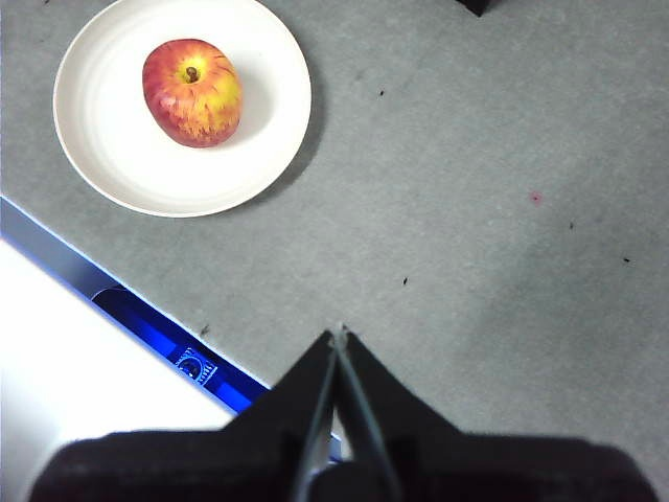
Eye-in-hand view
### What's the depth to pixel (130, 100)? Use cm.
about 38.9 cm

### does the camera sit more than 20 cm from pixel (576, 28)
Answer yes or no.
yes

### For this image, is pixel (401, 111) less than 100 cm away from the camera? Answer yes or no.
yes

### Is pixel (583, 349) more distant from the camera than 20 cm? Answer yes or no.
yes

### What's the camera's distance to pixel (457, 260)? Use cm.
about 38.5 cm

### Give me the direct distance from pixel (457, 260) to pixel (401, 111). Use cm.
about 13.7 cm

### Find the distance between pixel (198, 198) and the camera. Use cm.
about 37.5 cm

